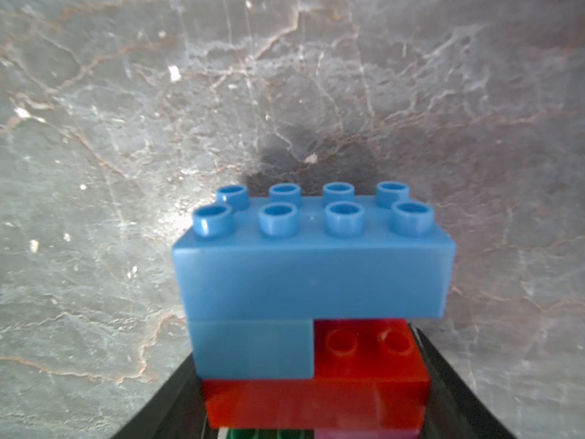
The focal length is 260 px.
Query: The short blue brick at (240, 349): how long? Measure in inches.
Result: 1.2 inches
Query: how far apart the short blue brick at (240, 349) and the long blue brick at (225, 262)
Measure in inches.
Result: 0.9 inches
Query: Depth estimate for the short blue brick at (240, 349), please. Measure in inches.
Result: 2.6 inches
